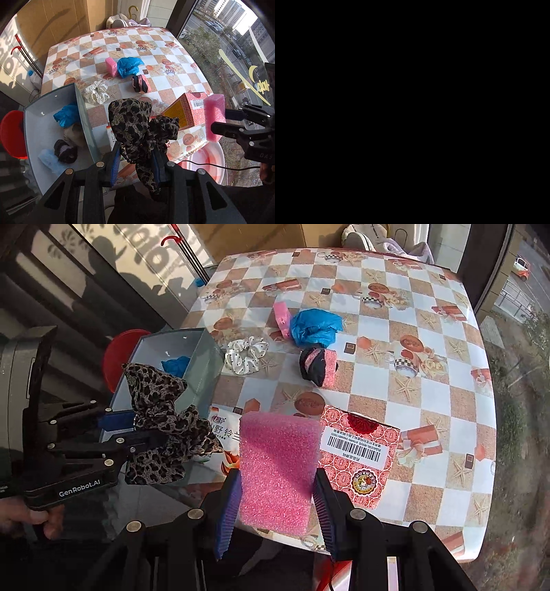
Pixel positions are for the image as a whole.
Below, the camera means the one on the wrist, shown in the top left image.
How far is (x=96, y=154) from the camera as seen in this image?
25.0 centimetres

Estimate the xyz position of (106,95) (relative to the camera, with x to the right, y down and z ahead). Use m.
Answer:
(-0.089, -0.071, 0.322)

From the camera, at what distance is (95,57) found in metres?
0.38

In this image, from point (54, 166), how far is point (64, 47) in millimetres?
562

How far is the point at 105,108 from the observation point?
0.33m

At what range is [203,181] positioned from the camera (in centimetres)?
5.3

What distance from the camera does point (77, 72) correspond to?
35.3 cm

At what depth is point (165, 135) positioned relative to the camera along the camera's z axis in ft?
0.35

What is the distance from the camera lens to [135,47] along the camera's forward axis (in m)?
0.43

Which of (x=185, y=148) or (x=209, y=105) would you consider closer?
(x=209, y=105)

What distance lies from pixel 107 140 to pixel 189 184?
27.7cm

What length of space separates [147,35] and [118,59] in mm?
287

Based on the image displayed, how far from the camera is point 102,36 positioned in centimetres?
42.4

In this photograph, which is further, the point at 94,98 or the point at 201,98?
the point at 94,98

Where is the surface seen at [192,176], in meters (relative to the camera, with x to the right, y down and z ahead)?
(0.045, 0.045, 0.064)

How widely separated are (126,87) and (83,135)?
0.22 m

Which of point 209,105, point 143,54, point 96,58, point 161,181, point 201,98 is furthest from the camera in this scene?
point 143,54
